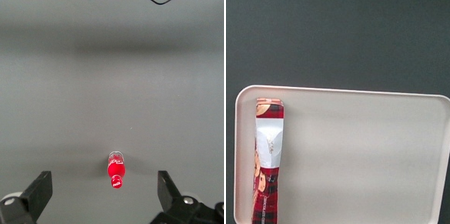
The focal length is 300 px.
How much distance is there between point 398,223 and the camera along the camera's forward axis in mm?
545

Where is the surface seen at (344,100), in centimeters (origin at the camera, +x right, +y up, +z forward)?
(1.0, 1.8, 50.0)

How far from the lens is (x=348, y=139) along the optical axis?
509 millimetres

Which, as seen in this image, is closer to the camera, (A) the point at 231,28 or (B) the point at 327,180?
(A) the point at 231,28

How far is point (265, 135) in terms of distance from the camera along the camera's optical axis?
0.401 meters

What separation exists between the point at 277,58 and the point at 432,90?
10.37 inches

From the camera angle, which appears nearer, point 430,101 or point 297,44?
point 297,44

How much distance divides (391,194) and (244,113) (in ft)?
0.957

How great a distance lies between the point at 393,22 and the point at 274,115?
24.8cm

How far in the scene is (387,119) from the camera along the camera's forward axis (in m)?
0.520

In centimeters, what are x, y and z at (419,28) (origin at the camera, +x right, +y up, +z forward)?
(12.8, 13.3, 52.1)

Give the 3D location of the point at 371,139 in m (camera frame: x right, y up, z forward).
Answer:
(0.054, -0.047, 0.518)

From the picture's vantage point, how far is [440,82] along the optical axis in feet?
1.757

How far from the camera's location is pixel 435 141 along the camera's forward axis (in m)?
0.541

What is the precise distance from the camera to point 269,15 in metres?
0.462

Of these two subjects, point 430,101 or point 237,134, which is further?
point 430,101

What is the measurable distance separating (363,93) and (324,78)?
0.069 m

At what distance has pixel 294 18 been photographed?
0.471m

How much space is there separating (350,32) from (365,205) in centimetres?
29.3

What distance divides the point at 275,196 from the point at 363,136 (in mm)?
181

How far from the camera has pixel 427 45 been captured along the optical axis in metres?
0.526
